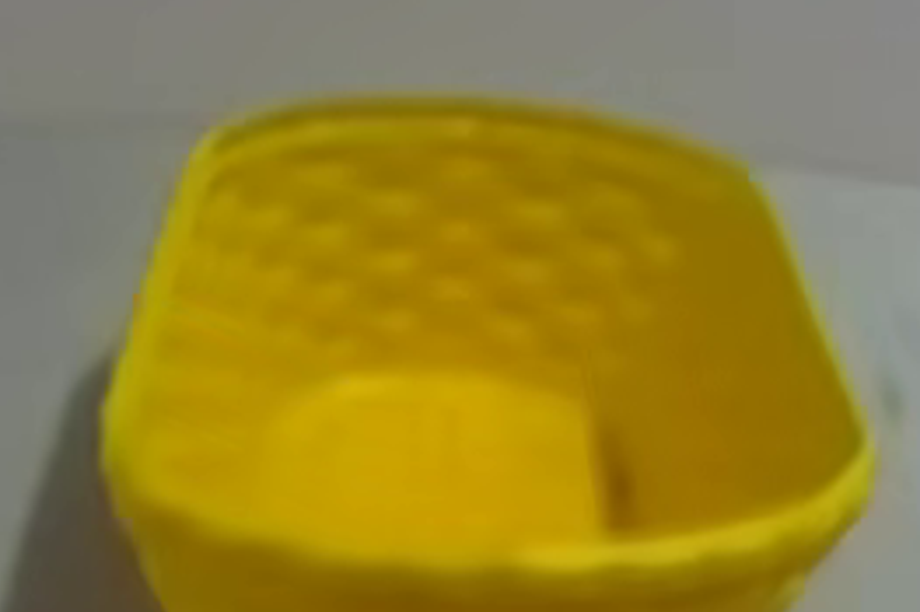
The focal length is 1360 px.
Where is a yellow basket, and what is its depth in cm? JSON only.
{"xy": [491, 438], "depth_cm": 50.4}
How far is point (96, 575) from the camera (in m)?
0.44
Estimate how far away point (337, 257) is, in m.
0.49
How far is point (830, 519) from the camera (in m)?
0.31
